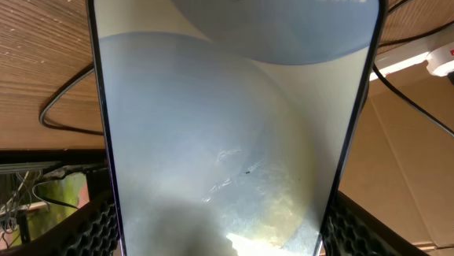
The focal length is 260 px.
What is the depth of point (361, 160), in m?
0.788
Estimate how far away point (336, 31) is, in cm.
6.5
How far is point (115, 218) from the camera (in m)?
0.091
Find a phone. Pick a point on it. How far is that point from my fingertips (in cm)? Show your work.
Where the fingertips would meet: pixel (211, 205), depth: about 9.5 cm
Phone: pixel (233, 53), depth: about 7.0 cm
Forward = object depth - fingertip depth = 7.0 - 9.5 = -2.5 cm
Right of the fingertips: about 0.6 cm
Down from the fingertips: about -5.0 cm
Distance = sqrt(forward^2 + right^2 + down^2) = sqrt((-2.5)^2 + 0.6^2 + (-5.0)^2) = 5.6 cm
